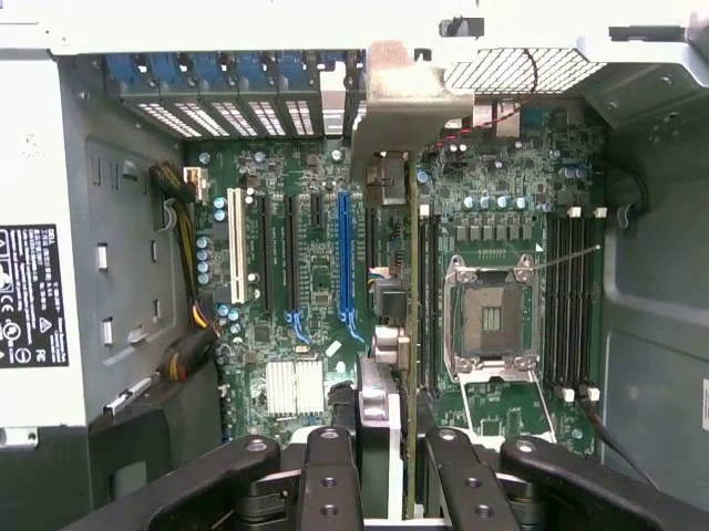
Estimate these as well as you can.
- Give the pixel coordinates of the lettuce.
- This photo doesn't show any lettuce.
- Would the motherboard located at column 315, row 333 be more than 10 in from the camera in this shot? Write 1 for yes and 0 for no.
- 1
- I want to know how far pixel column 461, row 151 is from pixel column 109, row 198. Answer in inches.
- ~9.5 in
